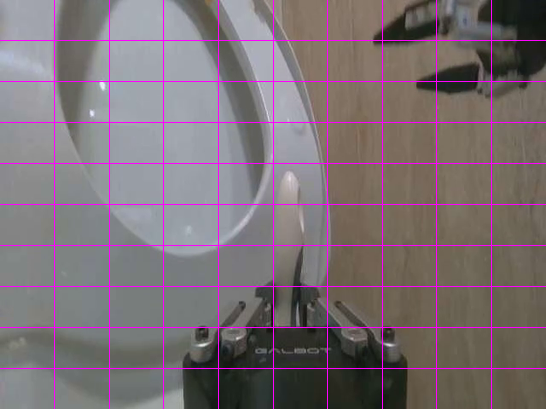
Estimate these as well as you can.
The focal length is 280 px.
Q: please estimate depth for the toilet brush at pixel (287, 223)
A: approx. 18.5 centimeters
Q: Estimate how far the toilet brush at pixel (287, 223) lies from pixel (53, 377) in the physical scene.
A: approx. 15.8 centimeters
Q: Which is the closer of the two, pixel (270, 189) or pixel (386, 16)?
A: pixel (270, 189)
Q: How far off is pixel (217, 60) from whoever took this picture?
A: approx. 38.2 centimeters
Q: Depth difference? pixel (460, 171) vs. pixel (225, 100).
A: approx. 12.8 centimeters
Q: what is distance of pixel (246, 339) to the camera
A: approx. 12.5 centimeters
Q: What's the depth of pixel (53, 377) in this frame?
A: approx. 16.7 centimeters
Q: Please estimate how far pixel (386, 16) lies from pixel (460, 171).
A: approx. 32.5 centimeters
